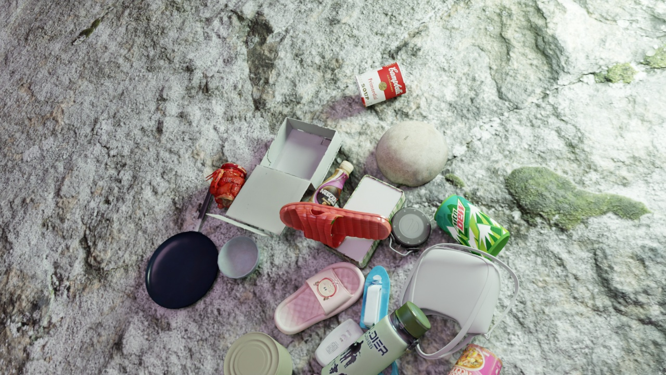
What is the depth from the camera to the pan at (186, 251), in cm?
122.2
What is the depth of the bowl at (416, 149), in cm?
115.5
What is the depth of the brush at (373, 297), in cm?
100.9
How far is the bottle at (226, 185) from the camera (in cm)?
123.1
